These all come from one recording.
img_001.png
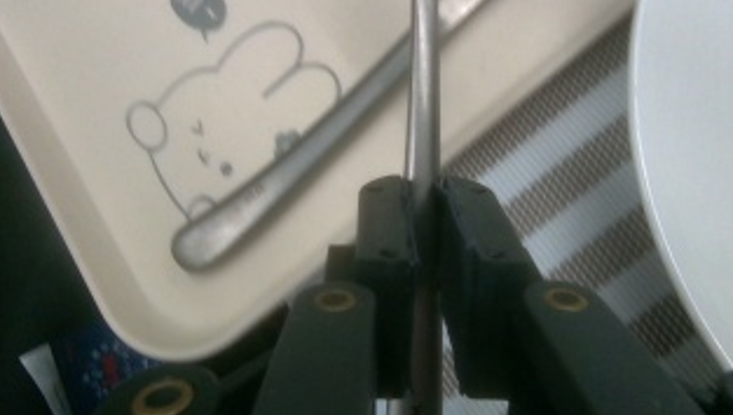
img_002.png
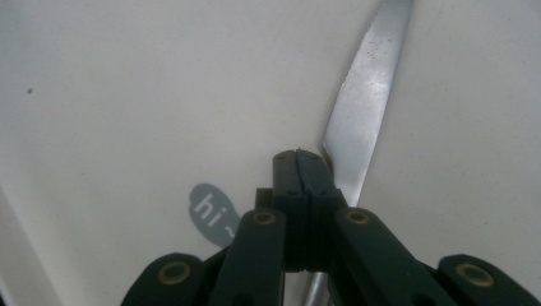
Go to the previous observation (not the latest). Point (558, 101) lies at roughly 14.6 cm from the camera.
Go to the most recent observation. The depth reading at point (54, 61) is 13.9 cm.
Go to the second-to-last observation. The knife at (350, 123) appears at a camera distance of 16.4 cm.
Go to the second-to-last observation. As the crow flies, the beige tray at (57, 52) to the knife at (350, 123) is 13.2 cm.
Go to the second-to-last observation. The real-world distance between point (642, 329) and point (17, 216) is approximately 25.1 cm.
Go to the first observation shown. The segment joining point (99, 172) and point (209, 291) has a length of 6.6 cm.
